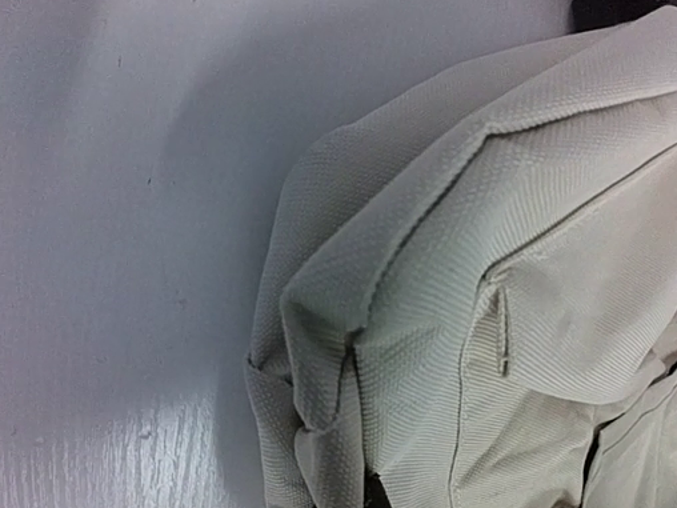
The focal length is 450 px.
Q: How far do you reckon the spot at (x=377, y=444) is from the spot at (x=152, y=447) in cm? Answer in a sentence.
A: The distance is about 6.9 cm.
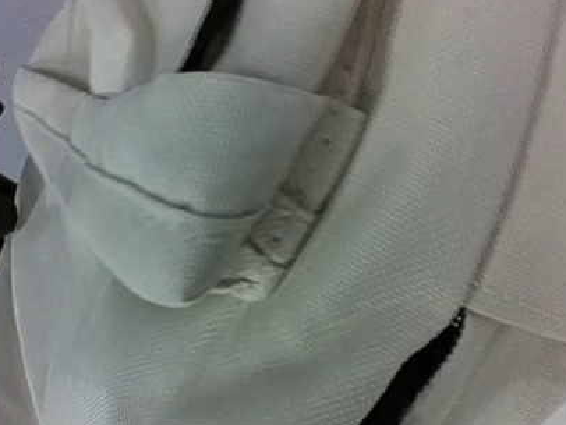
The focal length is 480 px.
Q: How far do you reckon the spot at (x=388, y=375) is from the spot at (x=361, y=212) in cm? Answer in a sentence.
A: The distance is about 3.2 cm.
